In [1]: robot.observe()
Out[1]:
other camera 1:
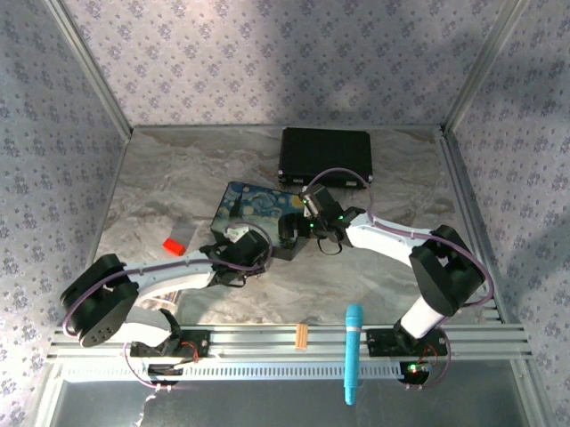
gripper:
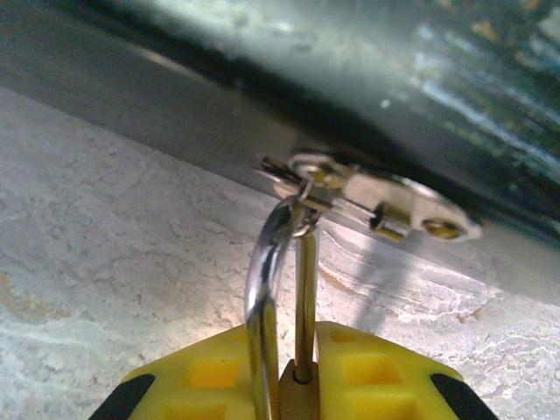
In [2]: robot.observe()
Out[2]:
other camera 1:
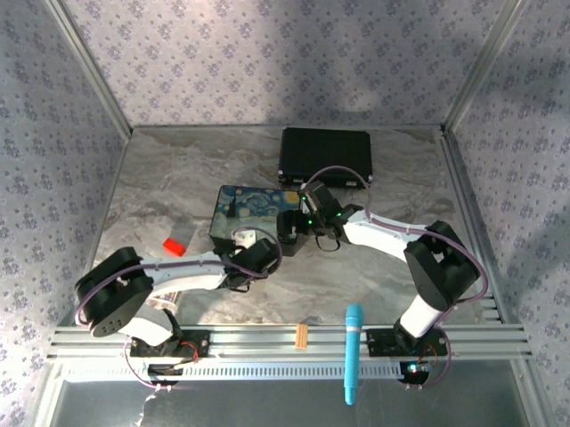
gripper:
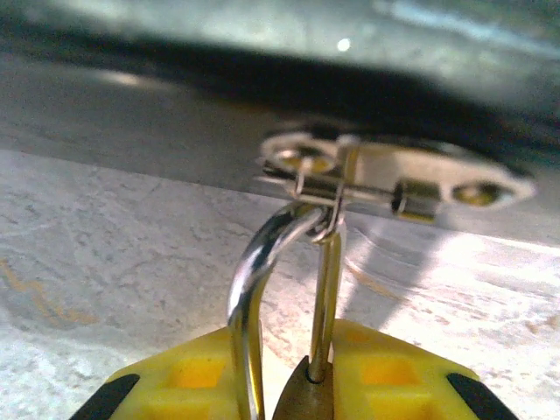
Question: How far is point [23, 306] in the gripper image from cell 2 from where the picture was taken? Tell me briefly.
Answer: About 9.7 cm from the camera.

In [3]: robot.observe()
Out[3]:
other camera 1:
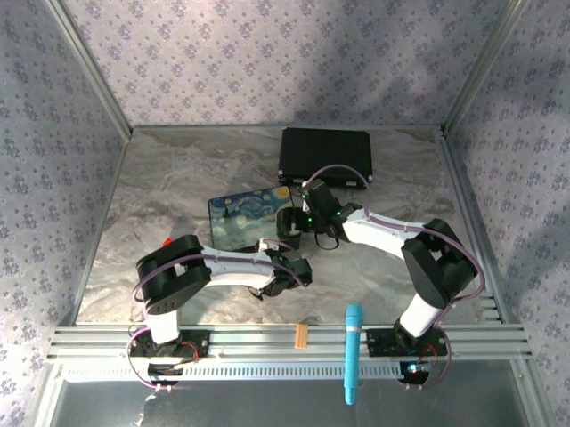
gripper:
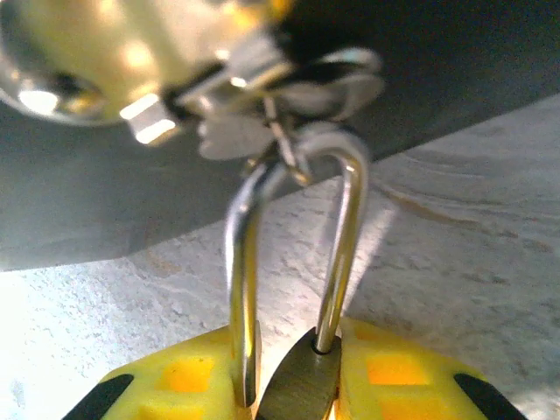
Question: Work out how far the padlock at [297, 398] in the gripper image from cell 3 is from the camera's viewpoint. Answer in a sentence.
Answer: The padlock at [297, 398] in the gripper image from cell 3 sits about 6.8 cm away.

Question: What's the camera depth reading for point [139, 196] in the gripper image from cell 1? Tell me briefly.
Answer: Estimated at 10.2 cm.

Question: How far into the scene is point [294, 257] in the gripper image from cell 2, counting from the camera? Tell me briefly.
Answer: 10.5 cm.

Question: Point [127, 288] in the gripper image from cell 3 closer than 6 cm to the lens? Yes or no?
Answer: no

